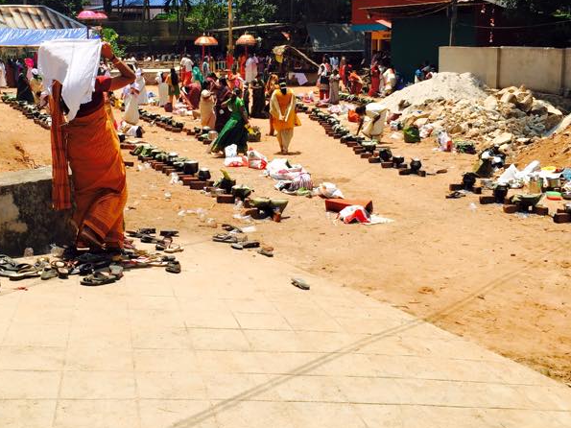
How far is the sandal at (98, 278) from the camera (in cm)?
597.1
